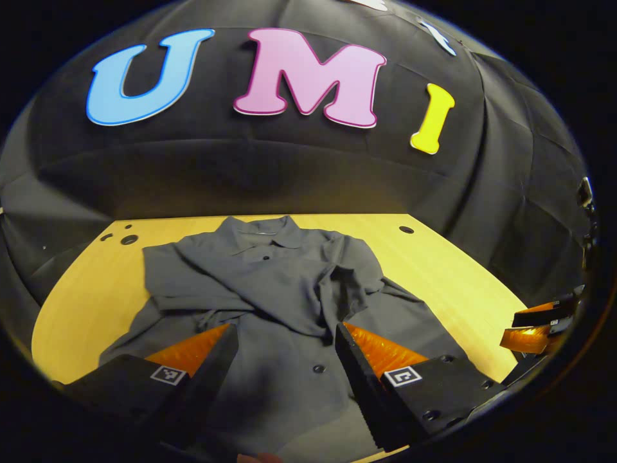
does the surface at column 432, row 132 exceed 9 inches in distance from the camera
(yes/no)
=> Yes
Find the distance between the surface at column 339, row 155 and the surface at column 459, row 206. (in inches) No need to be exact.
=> 19 inches
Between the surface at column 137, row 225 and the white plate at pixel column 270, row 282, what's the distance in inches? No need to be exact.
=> There isn't a white plate in this view.
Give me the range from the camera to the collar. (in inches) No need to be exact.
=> 19 inches
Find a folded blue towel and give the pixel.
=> I can't see the folded blue towel here.
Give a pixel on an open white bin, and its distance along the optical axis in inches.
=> The camera can't see the open white bin from here.
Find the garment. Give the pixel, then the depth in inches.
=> column 269, row 289, 11 inches
